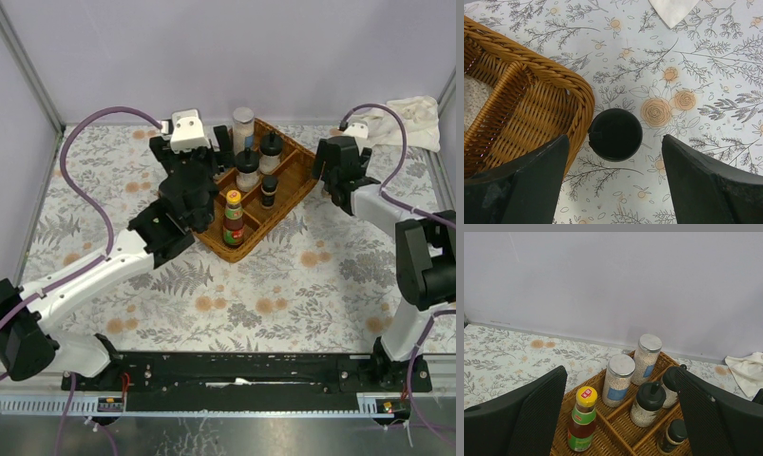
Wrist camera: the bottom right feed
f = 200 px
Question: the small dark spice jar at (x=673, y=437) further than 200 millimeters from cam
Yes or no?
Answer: Yes.

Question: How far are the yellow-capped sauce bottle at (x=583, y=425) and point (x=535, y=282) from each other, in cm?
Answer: Roughly 41.8 centimeters.

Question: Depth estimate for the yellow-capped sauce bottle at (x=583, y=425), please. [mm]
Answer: Roughly 345 millimeters.

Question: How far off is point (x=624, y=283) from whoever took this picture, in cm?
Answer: Roughly 54.6 centimeters.

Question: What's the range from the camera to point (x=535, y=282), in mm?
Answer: Roughly 570 millimeters.

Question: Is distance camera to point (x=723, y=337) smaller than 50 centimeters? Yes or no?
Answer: No.

